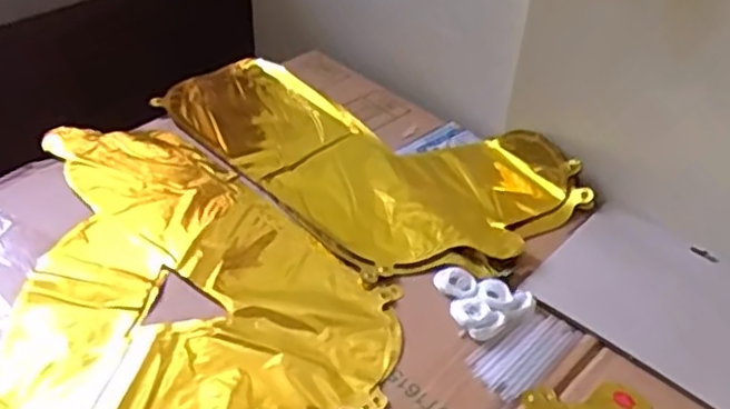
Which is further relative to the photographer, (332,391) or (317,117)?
(317,117)

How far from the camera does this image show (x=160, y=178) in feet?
2.286

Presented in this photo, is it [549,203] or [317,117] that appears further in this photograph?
[317,117]

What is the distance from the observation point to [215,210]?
0.657 m

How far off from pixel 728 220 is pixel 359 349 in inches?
13.93

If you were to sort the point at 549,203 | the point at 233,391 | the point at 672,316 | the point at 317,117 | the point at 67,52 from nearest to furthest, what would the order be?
the point at 233,391, the point at 672,316, the point at 549,203, the point at 317,117, the point at 67,52

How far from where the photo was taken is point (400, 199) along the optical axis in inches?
26.91

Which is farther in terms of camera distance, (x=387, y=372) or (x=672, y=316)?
(x=672, y=316)

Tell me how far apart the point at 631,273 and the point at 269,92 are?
429 mm

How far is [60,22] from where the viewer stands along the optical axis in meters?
1.010

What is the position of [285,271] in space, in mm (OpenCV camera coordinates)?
(-66, 55, 608)

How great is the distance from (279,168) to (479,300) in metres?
0.244

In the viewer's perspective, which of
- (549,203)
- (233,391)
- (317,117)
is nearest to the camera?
(233,391)

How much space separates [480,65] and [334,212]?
23.69 inches

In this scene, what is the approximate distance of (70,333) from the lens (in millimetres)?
543

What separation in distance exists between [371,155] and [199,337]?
26.9cm

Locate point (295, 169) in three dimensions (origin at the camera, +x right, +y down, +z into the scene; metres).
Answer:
(-0.068, -0.034, 0.718)

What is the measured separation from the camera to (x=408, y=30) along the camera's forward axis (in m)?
1.118

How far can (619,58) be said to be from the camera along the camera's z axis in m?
0.664

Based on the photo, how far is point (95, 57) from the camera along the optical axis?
3.480 ft

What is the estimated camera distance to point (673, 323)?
0.627m

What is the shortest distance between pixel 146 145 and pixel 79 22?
0.395m

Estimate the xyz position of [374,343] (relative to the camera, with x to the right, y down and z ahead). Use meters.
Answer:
(0.007, 0.106, 0.559)
